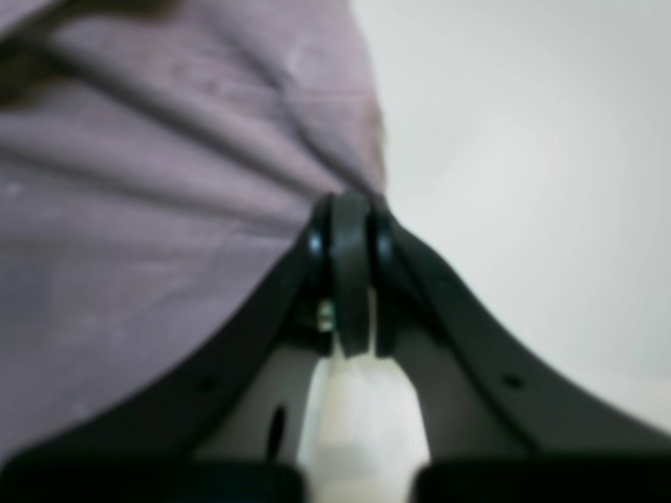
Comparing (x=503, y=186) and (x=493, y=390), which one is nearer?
(x=493, y=390)

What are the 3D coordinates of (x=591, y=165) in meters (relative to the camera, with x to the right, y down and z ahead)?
(0.105, -0.035, 0.149)

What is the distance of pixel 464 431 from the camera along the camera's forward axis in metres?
0.064

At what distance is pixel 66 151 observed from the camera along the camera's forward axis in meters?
0.122

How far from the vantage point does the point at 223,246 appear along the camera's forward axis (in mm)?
127

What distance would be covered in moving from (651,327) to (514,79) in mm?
123

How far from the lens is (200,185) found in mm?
125

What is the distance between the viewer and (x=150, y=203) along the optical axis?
0.411 feet

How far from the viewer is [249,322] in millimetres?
75

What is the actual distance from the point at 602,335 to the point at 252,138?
159 millimetres

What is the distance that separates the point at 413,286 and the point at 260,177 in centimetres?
6.7

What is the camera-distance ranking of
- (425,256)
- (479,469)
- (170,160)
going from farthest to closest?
(170,160) → (425,256) → (479,469)

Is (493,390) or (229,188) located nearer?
(493,390)

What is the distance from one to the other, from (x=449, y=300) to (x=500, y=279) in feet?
0.265

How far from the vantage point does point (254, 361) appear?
0.064 meters

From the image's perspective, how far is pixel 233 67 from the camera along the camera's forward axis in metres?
0.126

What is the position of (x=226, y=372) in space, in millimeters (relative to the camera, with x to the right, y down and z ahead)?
(-17, 19, 62)

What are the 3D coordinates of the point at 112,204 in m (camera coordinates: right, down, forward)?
(-0.069, -0.015, 0.125)

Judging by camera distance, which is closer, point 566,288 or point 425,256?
point 425,256

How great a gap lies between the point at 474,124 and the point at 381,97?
37mm

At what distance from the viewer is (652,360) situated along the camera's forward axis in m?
0.157

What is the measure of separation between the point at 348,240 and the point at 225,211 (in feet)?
0.166

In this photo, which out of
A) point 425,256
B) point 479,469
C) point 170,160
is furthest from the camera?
point 170,160
